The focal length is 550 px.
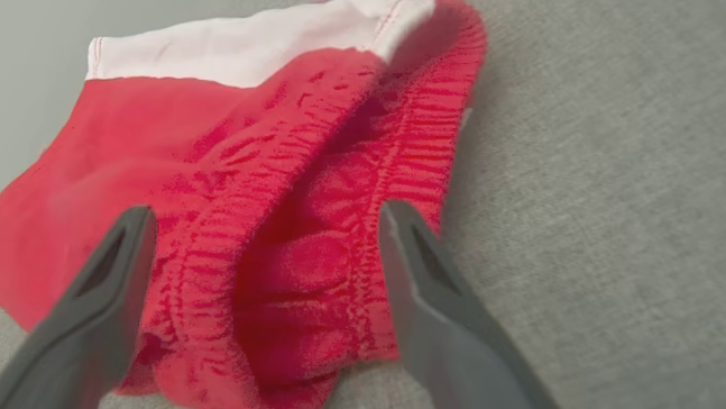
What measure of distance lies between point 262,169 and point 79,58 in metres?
0.651

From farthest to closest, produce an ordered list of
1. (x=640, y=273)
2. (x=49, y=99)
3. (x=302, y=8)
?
(x=49, y=99), (x=302, y=8), (x=640, y=273)

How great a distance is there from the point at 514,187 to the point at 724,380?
55 millimetres

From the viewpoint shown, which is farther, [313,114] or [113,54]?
[113,54]

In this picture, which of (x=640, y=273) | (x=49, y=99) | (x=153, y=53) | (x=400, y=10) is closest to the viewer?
(x=640, y=273)

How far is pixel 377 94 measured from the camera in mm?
146

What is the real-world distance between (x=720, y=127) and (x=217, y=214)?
0.106 meters

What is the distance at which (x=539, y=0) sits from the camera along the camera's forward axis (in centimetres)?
16.2

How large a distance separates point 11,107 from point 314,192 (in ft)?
2.454

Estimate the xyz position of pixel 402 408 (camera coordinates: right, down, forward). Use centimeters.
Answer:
(0.8, 4.7, 13.4)

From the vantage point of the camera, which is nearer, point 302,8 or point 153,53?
point 302,8

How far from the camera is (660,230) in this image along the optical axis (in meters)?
0.121

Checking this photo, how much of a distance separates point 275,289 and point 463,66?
73mm

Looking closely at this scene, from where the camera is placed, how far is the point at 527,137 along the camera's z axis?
0.476ft

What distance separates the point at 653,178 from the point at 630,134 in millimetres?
12

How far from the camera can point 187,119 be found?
0.213 meters

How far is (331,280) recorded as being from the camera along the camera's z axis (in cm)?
12.8

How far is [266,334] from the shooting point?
131 millimetres

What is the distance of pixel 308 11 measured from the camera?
18.2 centimetres

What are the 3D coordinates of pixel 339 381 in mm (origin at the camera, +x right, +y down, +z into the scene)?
(-6, 45, 145)

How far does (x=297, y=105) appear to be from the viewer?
0.146 meters

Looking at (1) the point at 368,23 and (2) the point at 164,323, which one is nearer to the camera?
(2) the point at 164,323

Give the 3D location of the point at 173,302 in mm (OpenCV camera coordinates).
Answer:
(-42, 22, 119)
